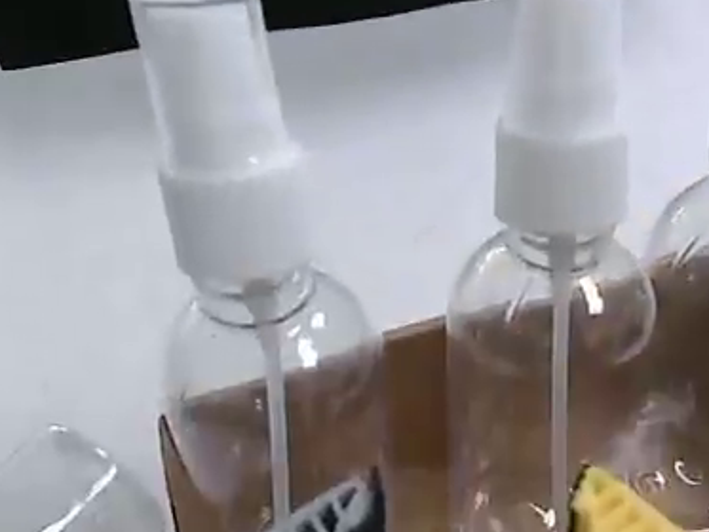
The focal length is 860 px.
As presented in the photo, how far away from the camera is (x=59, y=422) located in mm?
254

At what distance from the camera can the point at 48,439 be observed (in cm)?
25.0

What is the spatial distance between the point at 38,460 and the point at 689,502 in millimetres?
175

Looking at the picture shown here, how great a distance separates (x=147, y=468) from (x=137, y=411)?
0.021 meters

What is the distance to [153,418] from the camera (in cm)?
25.2

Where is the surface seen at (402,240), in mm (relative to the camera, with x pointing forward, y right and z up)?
(304, 17, 9)

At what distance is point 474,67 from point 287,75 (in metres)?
0.083

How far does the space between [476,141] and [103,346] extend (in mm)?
164

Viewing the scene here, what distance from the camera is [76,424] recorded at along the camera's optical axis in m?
0.253

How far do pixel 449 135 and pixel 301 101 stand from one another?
68mm

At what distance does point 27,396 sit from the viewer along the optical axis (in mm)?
263

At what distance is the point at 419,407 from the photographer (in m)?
0.227

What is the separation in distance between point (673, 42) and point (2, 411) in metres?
0.324

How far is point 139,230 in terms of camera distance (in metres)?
0.316

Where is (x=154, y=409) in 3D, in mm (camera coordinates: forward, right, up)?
(254, -57, -42)

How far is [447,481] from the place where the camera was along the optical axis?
227 mm

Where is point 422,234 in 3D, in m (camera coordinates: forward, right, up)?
(0.305, 0.024, 0.011)

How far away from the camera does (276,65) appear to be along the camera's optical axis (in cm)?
39.7
